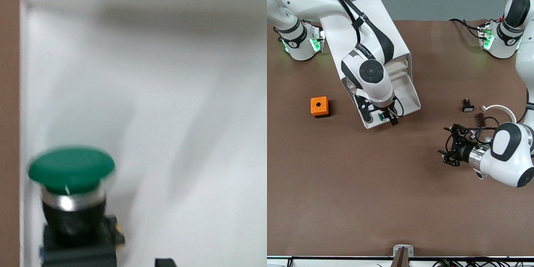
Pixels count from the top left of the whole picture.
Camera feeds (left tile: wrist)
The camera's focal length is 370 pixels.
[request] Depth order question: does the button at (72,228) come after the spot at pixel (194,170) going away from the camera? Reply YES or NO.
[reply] NO
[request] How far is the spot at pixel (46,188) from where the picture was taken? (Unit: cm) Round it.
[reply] 21 cm, roughly.
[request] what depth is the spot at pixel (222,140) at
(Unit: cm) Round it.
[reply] I'd estimate 28 cm.
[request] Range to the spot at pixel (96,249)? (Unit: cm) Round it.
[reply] It's 21 cm away.
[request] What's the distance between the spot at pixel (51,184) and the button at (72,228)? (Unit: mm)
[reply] Roughly 28 mm.
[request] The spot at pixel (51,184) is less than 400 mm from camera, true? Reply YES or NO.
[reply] YES
